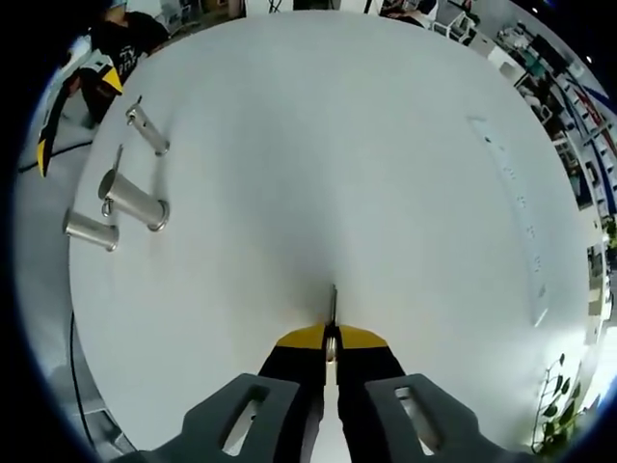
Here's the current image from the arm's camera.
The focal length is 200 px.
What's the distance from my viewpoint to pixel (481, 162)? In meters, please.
0.169 meters
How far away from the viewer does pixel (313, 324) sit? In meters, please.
0.121 meters
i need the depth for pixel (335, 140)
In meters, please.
0.153 meters
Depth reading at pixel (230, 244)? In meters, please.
0.127 meters
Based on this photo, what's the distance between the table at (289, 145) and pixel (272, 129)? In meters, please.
0.024 meters
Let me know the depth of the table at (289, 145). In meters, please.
0.148 meters
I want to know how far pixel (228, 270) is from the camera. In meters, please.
0.124 meters
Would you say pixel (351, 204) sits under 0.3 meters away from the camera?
yes
